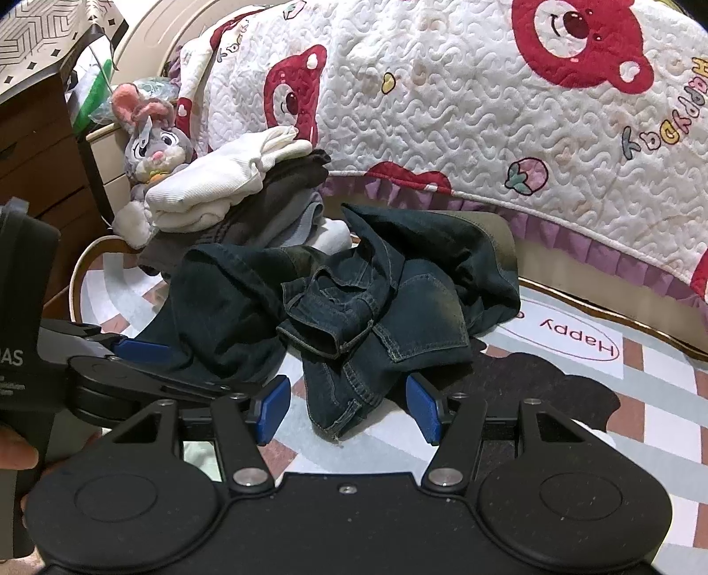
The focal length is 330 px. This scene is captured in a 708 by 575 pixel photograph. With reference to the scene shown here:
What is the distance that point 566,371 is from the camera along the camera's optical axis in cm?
38.2

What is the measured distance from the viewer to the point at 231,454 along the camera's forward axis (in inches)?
2.52

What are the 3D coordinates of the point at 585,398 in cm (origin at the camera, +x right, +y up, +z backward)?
(31.9, -12.6, -34.2)

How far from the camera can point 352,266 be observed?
494 mm

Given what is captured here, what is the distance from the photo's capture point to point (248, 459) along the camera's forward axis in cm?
6.2

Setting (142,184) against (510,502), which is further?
(142,184)

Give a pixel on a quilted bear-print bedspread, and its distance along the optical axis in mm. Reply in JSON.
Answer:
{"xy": [486, 110], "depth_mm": 421}

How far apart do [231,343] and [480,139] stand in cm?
49.4

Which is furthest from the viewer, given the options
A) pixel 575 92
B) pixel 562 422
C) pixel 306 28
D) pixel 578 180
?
pixel 306 28

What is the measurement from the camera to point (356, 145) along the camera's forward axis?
0.591 metres

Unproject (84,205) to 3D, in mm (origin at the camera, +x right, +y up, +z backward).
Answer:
(-612, 232, -561)

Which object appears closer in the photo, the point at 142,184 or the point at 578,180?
the point at 578,180

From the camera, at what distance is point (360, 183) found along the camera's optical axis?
24.98 inches

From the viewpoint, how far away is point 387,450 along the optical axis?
336 mm

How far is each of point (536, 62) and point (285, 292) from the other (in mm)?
521

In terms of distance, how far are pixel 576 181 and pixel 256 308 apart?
51.5 cm

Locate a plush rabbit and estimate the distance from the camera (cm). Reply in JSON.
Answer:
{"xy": [150, 150], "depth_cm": 67.8}

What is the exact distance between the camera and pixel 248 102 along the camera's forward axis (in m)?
0.680

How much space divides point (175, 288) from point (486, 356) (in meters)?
0.442
